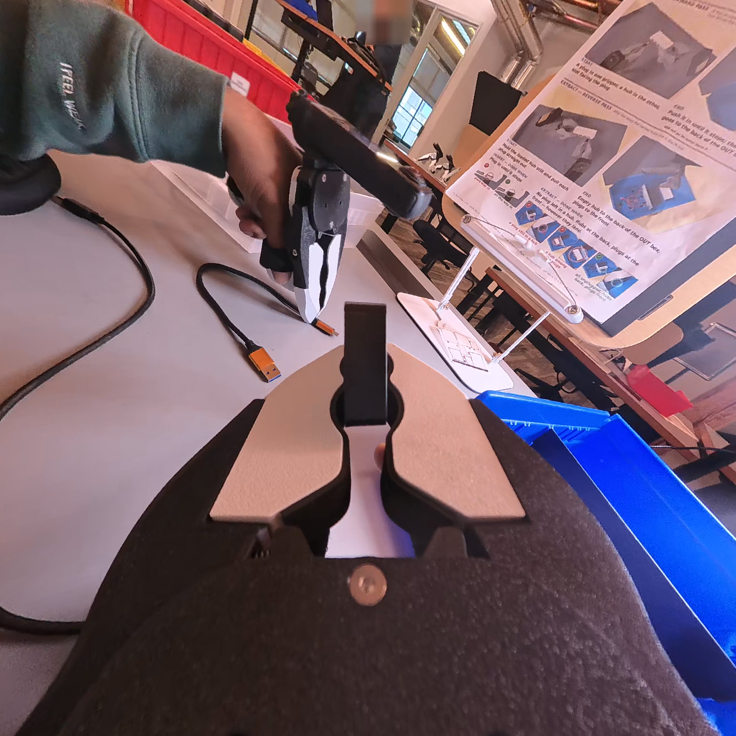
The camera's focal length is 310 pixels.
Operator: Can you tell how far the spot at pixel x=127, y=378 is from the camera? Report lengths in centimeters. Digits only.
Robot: 19.6
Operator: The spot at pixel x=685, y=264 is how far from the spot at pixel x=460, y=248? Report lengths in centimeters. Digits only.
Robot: 261.2
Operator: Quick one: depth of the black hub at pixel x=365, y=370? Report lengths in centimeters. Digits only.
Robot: 7.6
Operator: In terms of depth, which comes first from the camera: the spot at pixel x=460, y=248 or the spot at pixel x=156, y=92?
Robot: spot at pixel x=156, y=92
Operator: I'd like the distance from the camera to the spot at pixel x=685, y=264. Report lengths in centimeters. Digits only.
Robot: 34.6
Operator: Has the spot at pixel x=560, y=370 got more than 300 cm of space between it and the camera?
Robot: No.
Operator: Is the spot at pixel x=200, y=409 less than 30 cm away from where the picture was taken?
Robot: Yes.
